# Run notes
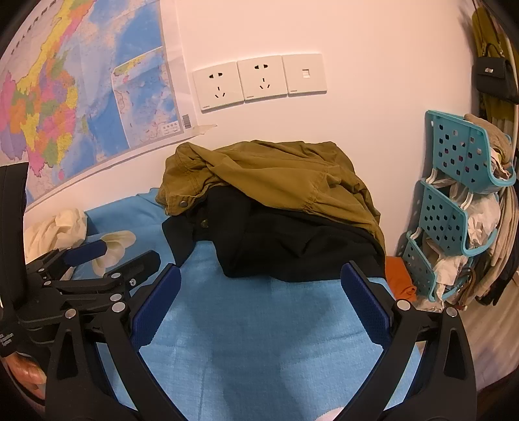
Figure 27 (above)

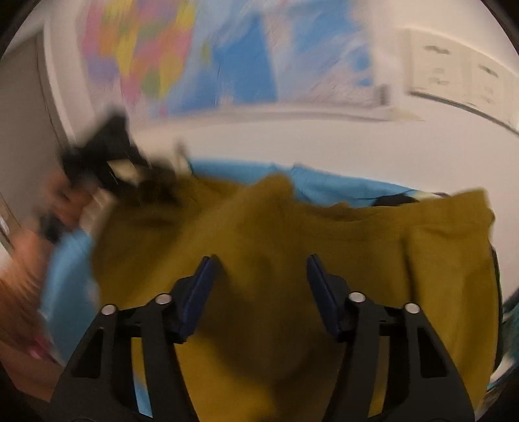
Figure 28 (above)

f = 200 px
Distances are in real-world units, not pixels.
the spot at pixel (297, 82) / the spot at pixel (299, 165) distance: 14.0 centimetres
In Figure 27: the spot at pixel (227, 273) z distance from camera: 24.1 centimetres
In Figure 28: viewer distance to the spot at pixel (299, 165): 32.9 centimetres
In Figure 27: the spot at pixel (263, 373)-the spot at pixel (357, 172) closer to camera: the spot at pixel (263, 373)
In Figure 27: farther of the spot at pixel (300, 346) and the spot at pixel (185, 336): the spot at pixel (185, 336)
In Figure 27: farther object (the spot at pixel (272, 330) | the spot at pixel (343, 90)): the spot at pixel (343, 90)
